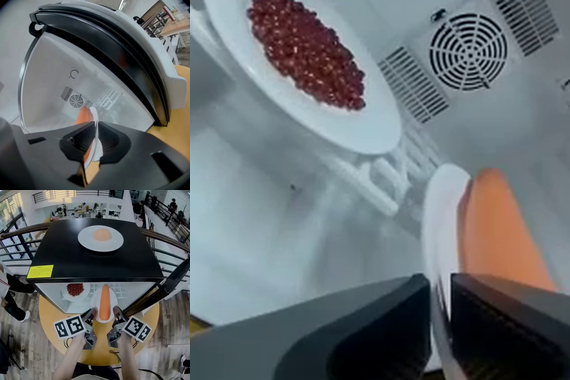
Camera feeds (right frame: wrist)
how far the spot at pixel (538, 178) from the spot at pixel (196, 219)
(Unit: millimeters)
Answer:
355 mm
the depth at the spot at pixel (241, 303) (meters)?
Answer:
0.226 m
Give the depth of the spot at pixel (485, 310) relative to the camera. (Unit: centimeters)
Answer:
8.3 cm
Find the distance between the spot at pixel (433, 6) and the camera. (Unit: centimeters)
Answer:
21.3 cm
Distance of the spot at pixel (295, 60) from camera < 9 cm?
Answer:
No
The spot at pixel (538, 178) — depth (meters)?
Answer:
0.293 m
